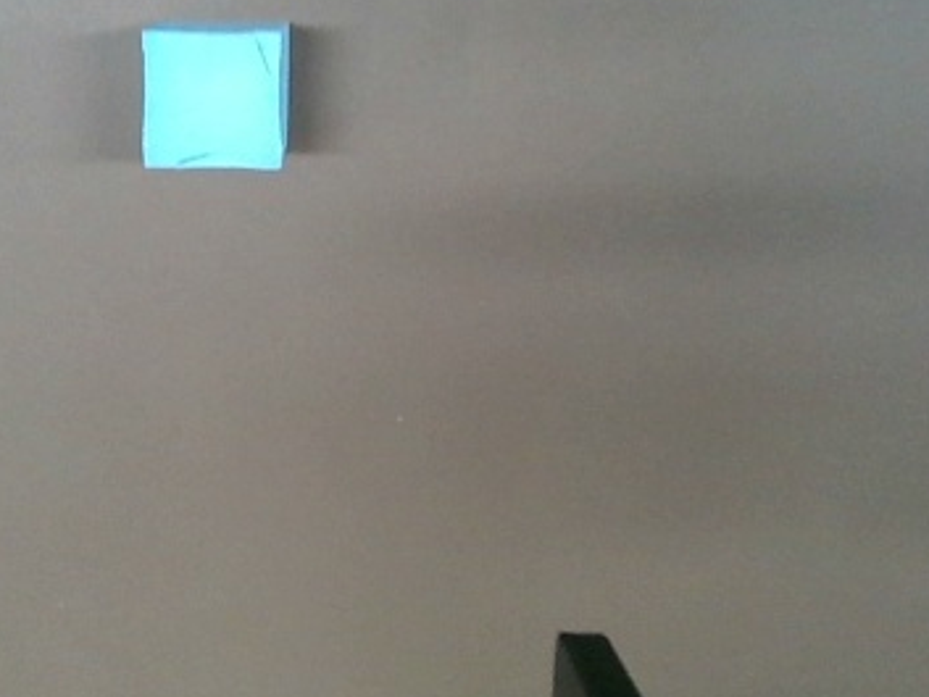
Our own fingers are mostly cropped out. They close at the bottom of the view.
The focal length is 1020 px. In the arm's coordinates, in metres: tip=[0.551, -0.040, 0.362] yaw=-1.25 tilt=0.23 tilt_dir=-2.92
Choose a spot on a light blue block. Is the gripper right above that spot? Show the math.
Light blue block: pixel (214, 111)
Going straight down, the gripper lands at: (313, 201)
Offset right in the picture ≈ -0.040 m
Offset up in the picture ≈ 0.053 m
Picture right, in the arm's axes = (cos(yaw), sin(yaw)) = (cos(-1.25), sin(-1.25)) = (0.315, -0.949)
Picture up, in the arm's axes = (-sin(yaw), cos(yaw)) = (0.949, 0.315)
Move = offset right × picture right + offset up × picture up = -0.040 × (0.315, -0.949) + 0.053 × (0.949, 0.315) = (0.038, 0.055) m
Target = tip + move = (0.551, -0.040) + (0.038, 0.055) = (0.589, 0.015) m
Length of the move = √(0.038² + 0.055²) = 0.067 m
Lined up (within 0.02 m)? 0.067 ≥ 0.02, so no
